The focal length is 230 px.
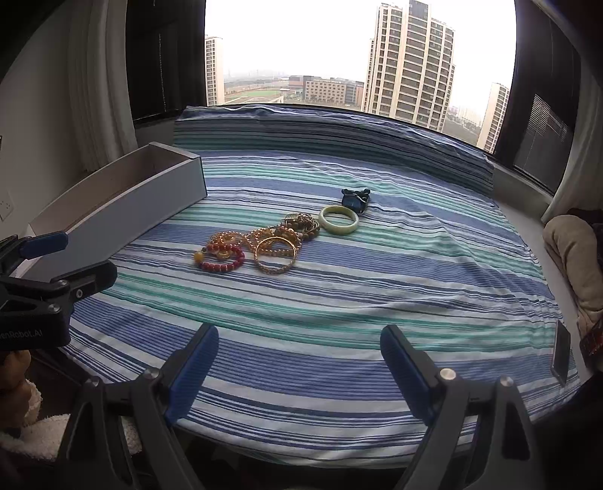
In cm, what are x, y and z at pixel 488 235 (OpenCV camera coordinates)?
(49.4, -6.2, 45.0)

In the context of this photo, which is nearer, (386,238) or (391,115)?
(386,238)

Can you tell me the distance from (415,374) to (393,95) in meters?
0.948

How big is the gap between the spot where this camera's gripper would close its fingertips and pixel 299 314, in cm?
17.0

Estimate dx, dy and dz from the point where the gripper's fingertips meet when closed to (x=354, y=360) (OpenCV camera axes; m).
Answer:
(0.065, 0.084, 0.123)

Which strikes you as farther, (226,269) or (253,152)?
(253,152)

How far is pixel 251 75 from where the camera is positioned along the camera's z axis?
68.1 centimetres

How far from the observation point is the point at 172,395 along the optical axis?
62mm

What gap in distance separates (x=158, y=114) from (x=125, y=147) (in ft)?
0.735

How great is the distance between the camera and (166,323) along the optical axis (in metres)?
0.269

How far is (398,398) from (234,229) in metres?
0.372

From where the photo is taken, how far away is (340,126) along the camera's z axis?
24.87 inches

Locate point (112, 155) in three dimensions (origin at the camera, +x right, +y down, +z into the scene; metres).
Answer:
(-0.774, -0.436, 0.658)

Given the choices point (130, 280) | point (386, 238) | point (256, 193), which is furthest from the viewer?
point (256, 193)

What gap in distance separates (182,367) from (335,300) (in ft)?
0.845

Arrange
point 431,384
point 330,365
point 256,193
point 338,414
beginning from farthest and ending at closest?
1. point 256,193
2. point 330,365
3. point 338,414
4. point 431,384

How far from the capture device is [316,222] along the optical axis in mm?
414

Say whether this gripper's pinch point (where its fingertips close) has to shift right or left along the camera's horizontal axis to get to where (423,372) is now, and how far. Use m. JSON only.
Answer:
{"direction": "right", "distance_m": 0.046}

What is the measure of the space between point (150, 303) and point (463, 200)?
0.810 meters

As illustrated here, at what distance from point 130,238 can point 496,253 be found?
2.650 feet

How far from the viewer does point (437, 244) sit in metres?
0.402

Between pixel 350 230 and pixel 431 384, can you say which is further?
pixel 350 230

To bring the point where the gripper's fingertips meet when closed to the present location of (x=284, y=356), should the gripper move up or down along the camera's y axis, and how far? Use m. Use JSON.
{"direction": "down", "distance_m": 0.077}

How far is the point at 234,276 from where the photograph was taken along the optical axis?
334mm

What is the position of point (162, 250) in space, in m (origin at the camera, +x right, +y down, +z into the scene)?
(-0.242, -0.016, 0.363)

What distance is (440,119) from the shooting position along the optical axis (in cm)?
67.5

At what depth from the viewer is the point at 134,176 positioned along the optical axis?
1.774ft
